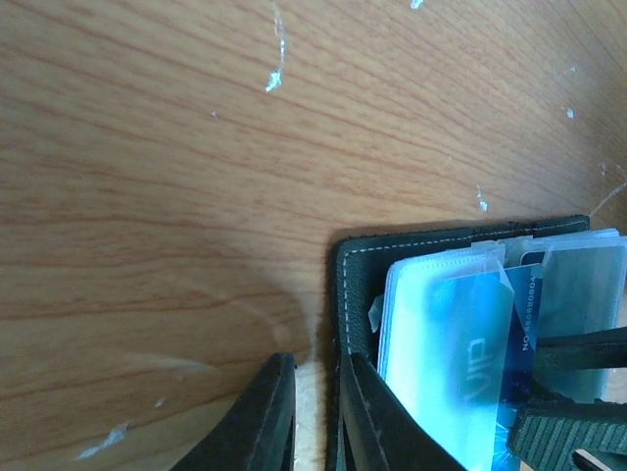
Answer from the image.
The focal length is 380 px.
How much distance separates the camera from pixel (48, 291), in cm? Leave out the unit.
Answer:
6.7
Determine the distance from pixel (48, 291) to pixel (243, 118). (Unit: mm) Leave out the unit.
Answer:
50
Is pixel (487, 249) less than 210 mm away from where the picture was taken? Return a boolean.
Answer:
True
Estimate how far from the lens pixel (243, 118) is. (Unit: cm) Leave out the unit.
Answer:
8.3
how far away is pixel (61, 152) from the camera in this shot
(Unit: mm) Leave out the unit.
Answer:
65
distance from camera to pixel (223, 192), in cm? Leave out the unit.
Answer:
8.3
